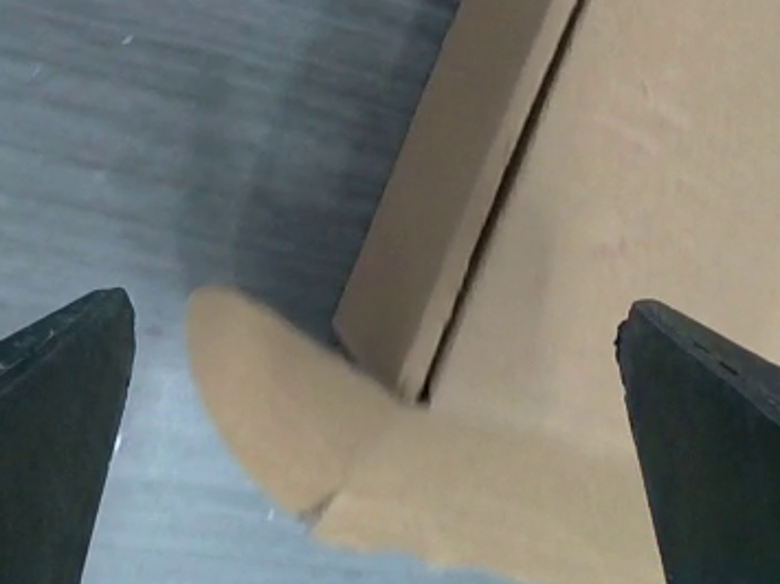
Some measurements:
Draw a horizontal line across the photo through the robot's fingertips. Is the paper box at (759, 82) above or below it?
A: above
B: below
A

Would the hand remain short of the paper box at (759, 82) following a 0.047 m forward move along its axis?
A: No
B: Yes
B

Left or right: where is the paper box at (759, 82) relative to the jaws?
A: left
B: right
B

